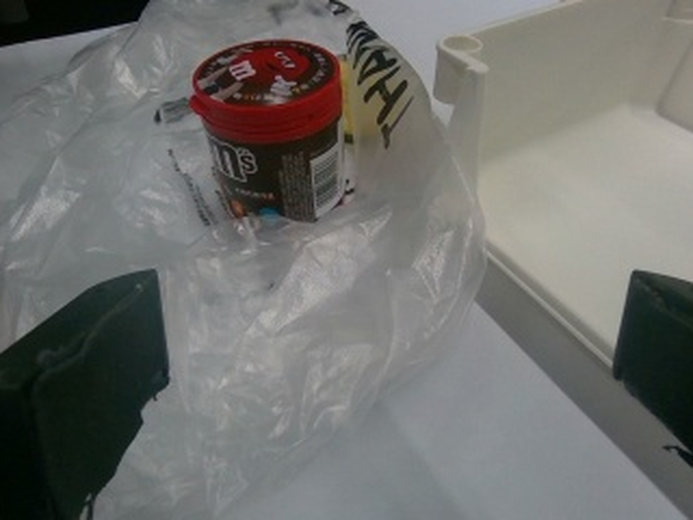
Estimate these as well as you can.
The spot at [473, 83] is at a depth of 186 millimeters.
The tub at pixel [271, 131] lies at roughly 190 millimeters from the camera.
The distance between the lens and the spot at [63, 24] is 429 millimeters.
From where the picture was taken, the spot at [587, 55] is about 255 millimeters away.
